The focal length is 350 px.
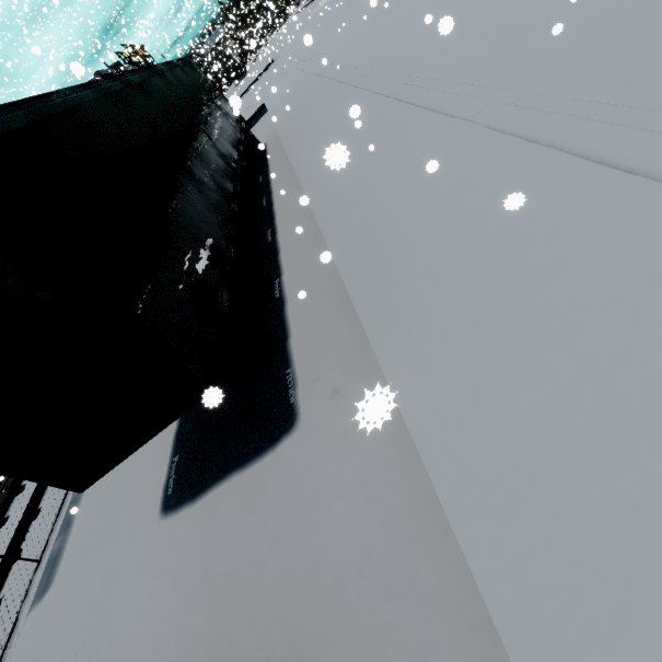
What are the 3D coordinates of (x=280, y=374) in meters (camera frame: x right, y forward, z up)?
(-0.73, 5.10, -0.64)

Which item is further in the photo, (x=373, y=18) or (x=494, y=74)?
(x=373, y=18)

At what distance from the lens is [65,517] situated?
21.8 ft

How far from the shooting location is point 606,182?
280cm

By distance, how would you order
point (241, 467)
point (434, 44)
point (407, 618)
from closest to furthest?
point (407, 618), point (241, 467), point (434, 44)

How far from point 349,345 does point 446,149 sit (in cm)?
290

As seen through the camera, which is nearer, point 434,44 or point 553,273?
point 553,273

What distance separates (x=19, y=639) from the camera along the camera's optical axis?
519cm

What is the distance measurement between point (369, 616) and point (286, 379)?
114 inches

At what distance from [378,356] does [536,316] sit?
4.50ft

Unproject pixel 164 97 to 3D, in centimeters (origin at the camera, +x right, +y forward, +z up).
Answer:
(-373, 790, 523)

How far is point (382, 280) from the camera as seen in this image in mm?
3967

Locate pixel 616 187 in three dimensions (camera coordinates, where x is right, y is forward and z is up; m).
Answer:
(2.23, 2.71, 1.12)

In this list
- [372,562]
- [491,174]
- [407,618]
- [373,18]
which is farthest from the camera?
[373,18]

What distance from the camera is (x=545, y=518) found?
189cm

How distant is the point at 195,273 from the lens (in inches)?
178

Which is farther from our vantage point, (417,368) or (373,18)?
(373,18)

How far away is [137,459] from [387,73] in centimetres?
1045

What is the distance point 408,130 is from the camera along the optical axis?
225 inches

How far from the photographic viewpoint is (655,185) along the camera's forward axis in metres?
2.51

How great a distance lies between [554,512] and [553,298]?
1.46m

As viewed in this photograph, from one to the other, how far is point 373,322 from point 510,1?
24.4 ft

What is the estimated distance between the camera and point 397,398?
9.66ft
